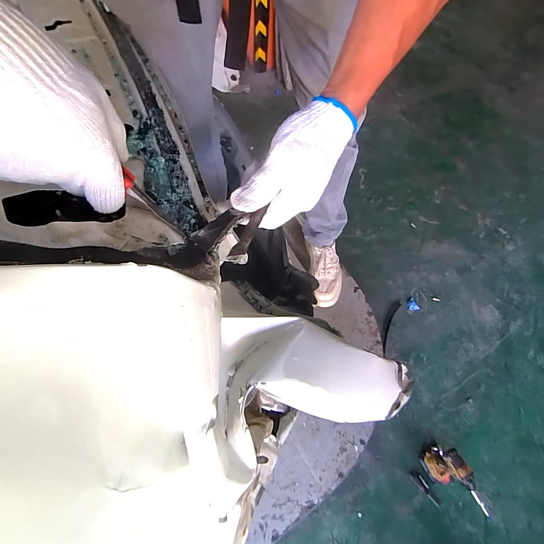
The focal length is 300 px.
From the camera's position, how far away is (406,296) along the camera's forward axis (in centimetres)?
169.4

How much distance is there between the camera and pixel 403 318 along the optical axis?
1637mm

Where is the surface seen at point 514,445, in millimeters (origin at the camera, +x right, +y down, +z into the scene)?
(1053, 755, 1317)

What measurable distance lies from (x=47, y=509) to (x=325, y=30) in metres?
0.611

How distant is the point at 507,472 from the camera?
4.177 feet

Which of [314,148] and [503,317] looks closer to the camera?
[314,148]

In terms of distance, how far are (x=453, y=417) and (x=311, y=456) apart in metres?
0.723

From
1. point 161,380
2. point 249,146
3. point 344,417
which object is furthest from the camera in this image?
point 249,146

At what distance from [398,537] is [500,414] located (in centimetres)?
70.9

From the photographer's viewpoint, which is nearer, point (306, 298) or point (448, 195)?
point (306, 298)

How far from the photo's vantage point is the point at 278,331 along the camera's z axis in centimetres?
31.5

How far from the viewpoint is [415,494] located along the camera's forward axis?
4.019 feet

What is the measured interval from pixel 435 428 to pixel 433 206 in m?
1.400

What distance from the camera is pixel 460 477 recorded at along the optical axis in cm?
105.9

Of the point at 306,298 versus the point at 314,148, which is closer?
the point at 314,148

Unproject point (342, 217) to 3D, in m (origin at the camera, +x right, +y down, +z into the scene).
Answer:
(0.194, -0.150, 0.837)

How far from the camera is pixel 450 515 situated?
1182mm

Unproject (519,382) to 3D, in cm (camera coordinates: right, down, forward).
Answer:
(120.0, 53.8, 147.2)

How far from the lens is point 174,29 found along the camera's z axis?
0.428m

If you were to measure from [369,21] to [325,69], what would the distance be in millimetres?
248

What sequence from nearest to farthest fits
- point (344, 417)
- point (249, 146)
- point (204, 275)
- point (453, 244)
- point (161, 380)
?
1. point (161, 380)
2. point (204, 275)
3. point (344, 417)
4. point (249, 146)
5. point (453, 244)

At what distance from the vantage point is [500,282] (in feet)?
5.773

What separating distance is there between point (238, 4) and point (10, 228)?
38.6 centimetres
